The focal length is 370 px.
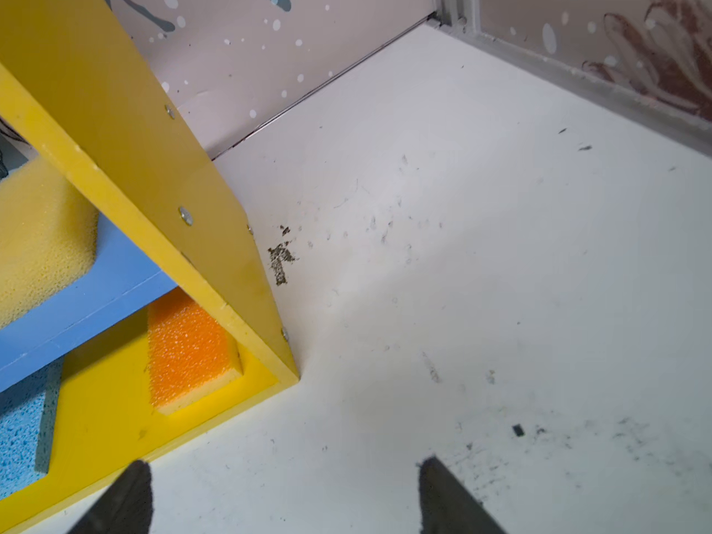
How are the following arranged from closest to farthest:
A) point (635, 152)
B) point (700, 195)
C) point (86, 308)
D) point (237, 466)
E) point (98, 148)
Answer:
point (98, 148) → point (86, 308) → point (237, 466) → point (700, 195) → point (635, 152)

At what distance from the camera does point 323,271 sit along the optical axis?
321 millimetres

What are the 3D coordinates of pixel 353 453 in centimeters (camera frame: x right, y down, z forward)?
(-0.4, 10.8, 23.6)

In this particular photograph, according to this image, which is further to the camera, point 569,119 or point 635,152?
point 569,119

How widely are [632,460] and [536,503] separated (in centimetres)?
4.9

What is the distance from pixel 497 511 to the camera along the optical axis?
0.681ft

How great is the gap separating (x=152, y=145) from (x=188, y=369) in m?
0.154

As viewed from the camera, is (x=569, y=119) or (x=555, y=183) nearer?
(x=555, y=183)

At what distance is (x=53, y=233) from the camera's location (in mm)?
156

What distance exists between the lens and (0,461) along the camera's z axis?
0.862 feet

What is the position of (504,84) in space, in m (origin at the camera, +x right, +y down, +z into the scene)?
(0.135, -0.162, 0.388)

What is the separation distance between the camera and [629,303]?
0.821ft

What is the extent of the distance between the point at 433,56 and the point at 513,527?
425 millimetres

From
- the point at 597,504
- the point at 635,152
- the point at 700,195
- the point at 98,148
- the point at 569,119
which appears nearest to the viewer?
the point at 98,148

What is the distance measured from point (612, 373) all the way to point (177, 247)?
0.775 feet

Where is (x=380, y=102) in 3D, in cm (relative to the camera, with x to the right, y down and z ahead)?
(2.3, -17.3, 43.2)

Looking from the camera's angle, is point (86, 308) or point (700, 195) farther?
point (700, 195)

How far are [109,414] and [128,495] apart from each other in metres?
0.269

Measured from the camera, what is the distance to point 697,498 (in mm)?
197

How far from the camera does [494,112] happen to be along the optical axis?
370 millimetres

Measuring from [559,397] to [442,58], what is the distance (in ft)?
1.161

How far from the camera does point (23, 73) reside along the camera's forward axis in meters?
0.093

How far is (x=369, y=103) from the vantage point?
1.434ft
